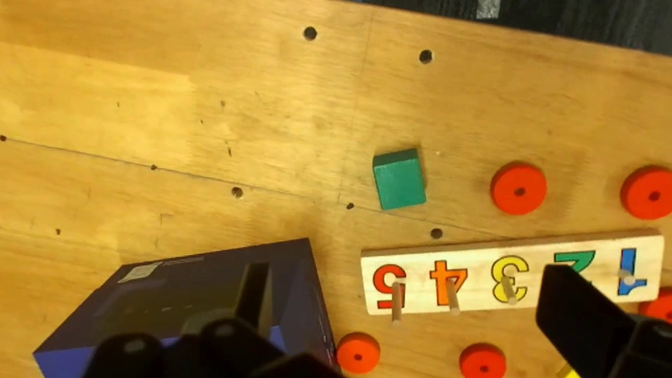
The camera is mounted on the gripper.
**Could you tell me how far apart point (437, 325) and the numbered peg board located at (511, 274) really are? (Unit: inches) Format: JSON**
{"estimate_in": 3.1}

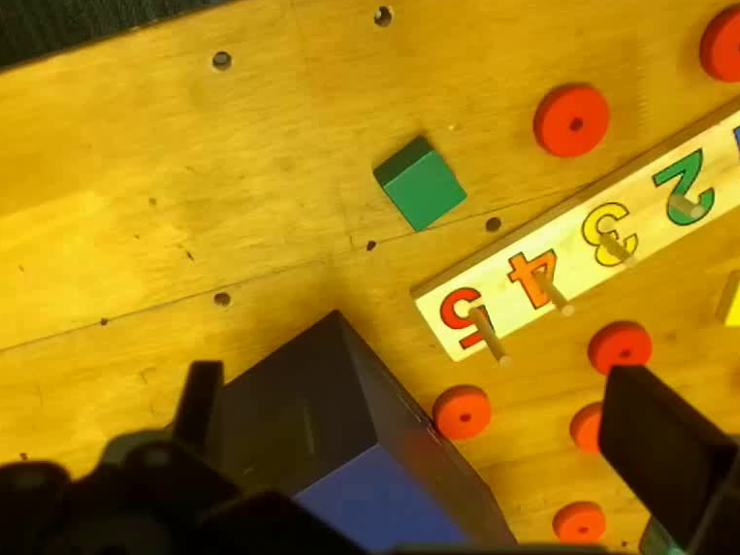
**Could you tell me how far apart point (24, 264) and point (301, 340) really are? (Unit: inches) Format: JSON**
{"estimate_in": 6.3}

